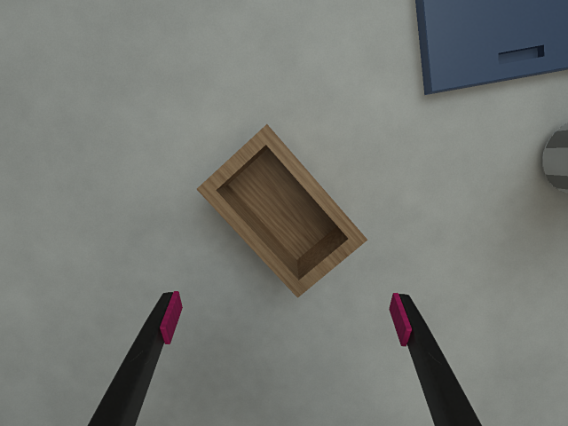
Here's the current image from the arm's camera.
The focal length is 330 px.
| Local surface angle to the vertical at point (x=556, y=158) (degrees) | 0 |
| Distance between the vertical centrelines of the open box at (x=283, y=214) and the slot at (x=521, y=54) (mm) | 186 |
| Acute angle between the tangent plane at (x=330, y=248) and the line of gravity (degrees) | 1 |
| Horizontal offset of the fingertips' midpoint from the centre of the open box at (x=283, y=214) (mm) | 19 |
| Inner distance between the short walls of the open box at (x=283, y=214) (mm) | 75 |
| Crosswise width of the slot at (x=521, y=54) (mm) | 7 |
